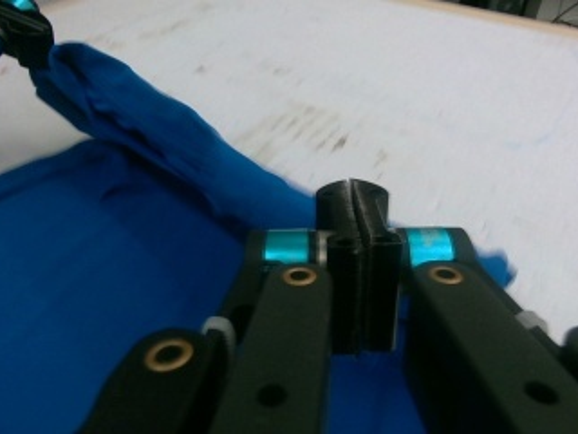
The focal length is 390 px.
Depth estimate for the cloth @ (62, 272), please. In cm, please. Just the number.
22.1
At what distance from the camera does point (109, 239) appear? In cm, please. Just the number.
23.5
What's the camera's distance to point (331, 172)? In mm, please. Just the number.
260
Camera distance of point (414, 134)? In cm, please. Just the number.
28.1
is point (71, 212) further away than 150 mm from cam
Yes
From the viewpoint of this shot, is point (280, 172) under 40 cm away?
Yes
